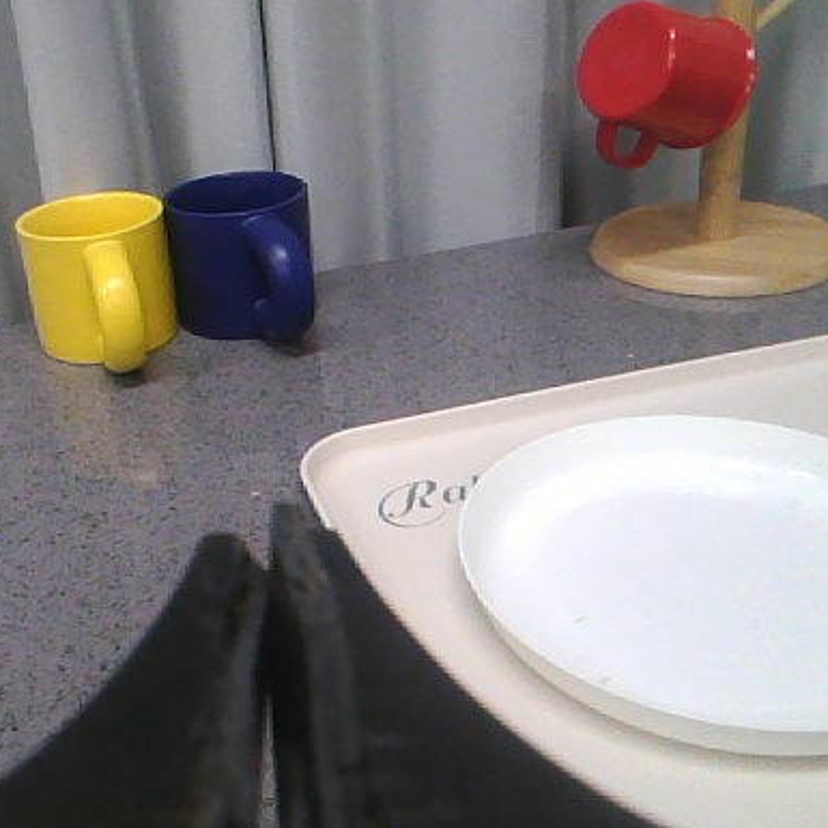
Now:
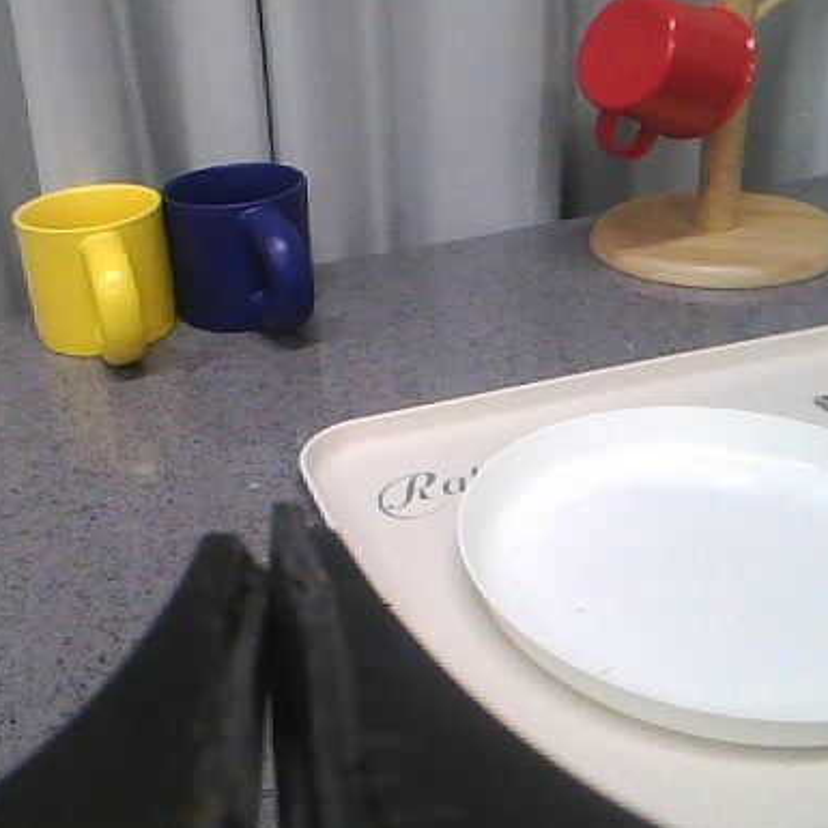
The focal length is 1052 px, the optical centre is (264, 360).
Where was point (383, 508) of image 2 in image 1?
[384, 517]
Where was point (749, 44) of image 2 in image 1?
[749, 54]
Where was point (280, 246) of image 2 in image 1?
[281, 254]
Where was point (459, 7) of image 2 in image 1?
[460, 16]
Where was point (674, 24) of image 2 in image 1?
[674, 35]
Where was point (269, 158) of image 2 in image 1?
[271, 166]
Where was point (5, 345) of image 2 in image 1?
[7, 352]
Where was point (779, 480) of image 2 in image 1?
[780, 490]
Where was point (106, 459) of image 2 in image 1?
[108, 466]
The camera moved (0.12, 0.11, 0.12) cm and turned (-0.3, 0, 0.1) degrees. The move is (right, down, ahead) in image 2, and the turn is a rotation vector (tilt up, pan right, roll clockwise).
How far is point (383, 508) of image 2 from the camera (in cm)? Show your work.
Match in image 1: (384, 517)
Lens distortion: small
Without the rotation = (384, 517) rotated by (0.3, 0, -0.1) degrees = (384, 511)
Shift in y = 511 - 508 = 3 px, too small to triangulate
Depth ≈ 45.7 cm
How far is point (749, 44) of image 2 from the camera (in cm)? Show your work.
Match in image 1: (749, 54)
Lens distortion: small
Without the rotation = (749, 54) rotated by (0.3, 0, -0.1) degrees = (749, 47)
Shift in y = 47 - 44 = 3 px, too small to triangulate
Depth ≈ 58.1 cm
